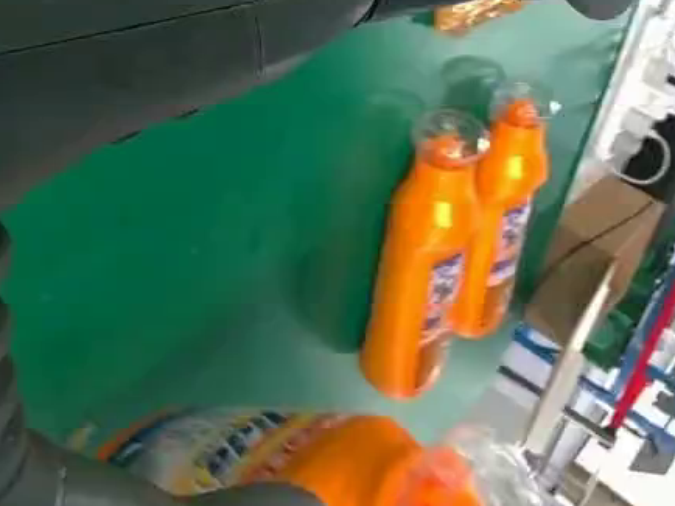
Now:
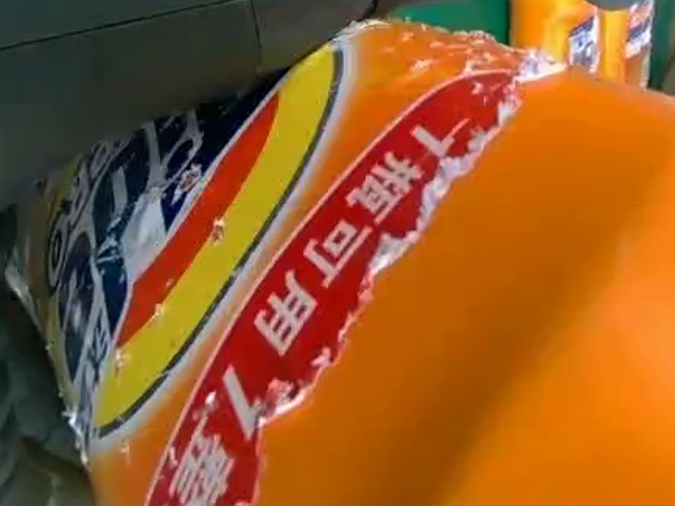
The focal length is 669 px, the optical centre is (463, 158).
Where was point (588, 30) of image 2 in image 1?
[452, 265]
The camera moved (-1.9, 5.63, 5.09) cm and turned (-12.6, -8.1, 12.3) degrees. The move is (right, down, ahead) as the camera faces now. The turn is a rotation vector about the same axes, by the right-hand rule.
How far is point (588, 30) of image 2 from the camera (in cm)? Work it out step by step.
In image 1: (452, 265)
Lens distortion: small
With the camera's turn undone = (452, 265) rotated by (12.6, 8.1, -12.3) degrees = (554, 108)
Shift in y = 108 − 30 = 78 px
Pixels from centre = 108 − 158 = -50 px
Depth = (focal length × move down − pixels from centre × move ahead) ÷ shift = (669 × 5.63 − (-50) × 5.09) ÷ 78 = (3766.47 − (-254.5)) ÷ 78 = 4020.97 ÷ 78 = 51.6 cm
